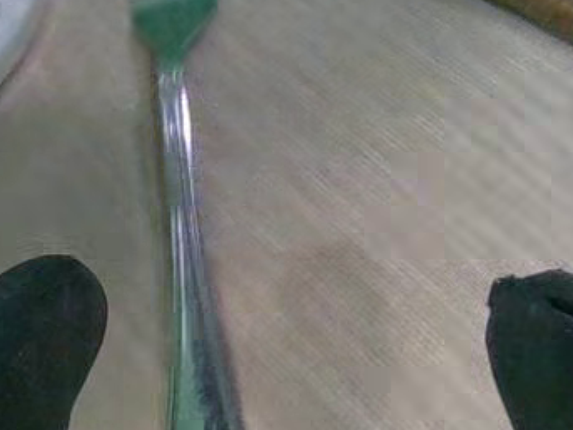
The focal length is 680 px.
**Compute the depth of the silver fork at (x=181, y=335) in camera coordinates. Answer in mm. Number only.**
168

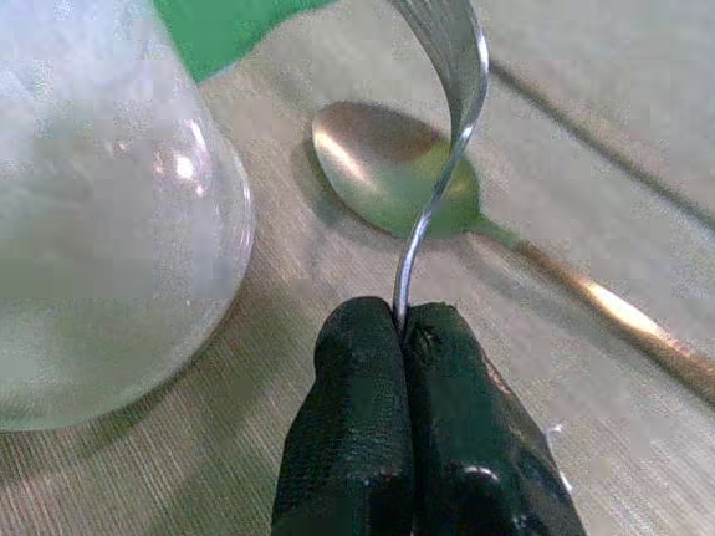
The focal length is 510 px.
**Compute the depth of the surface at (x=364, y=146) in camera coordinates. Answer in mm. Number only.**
172

